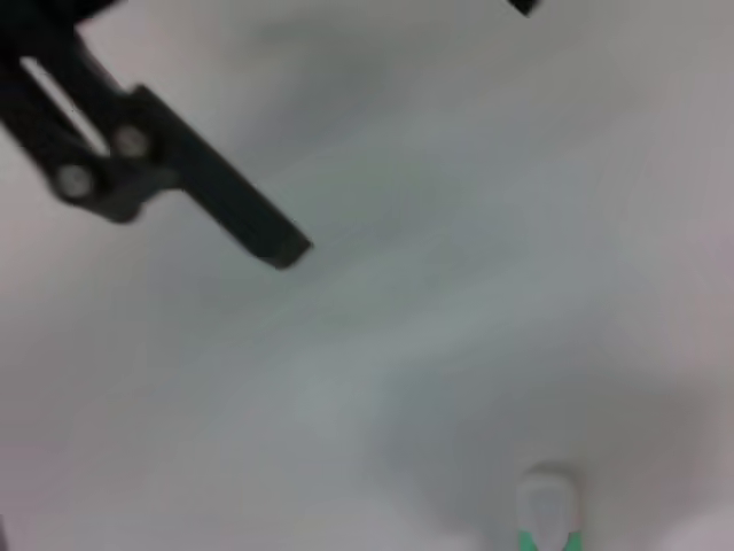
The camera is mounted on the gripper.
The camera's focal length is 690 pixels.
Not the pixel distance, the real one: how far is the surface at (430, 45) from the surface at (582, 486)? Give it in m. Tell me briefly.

Just about 0.139 m.

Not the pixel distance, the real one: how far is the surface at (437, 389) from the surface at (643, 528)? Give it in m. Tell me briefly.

Just about 0.067 m.

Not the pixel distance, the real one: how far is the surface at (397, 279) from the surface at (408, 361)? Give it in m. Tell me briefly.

Just about 0.025 m.

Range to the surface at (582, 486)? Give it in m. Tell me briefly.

Roughly 0.195 m.

